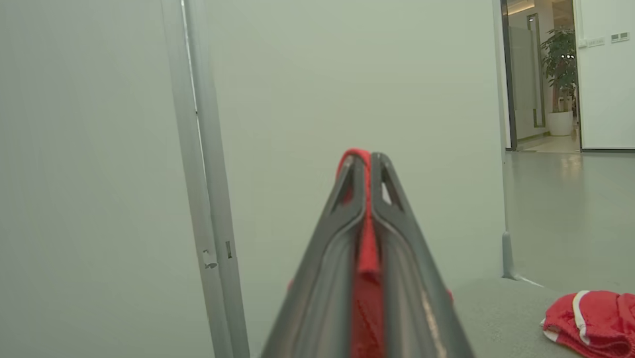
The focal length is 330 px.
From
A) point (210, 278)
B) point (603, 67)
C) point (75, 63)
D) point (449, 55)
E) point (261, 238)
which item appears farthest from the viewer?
point (603, 67)

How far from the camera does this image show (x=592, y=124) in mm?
3467

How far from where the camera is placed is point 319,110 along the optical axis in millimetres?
758

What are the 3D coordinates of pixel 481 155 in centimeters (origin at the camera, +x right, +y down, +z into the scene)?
(56.6, -7.9, 106.3)

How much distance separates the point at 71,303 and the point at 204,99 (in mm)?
393

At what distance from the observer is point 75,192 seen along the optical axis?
0.551m

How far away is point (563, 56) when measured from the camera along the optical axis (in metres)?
3.711

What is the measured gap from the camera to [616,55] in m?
3.166

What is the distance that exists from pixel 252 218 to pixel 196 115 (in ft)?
0.766

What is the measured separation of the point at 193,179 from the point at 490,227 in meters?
0.985

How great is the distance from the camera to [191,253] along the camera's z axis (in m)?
0.642

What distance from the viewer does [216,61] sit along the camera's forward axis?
0.645 metres

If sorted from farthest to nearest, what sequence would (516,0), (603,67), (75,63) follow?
(516,0), (603,67), (75,63)

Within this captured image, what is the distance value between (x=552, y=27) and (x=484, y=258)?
4367 millimetres

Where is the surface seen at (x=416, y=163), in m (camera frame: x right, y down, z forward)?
(0.290, -0.045, 0.919)

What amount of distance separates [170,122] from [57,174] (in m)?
0.180

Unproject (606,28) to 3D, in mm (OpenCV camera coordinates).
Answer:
(3339, -1726, 3167)

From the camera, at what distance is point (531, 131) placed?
13.755 feet

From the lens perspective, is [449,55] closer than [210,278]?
No

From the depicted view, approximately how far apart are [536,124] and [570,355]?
4.777 meters

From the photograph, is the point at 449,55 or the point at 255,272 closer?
the point at 255,272

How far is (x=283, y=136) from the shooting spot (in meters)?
0.723

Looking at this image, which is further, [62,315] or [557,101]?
[557,101]
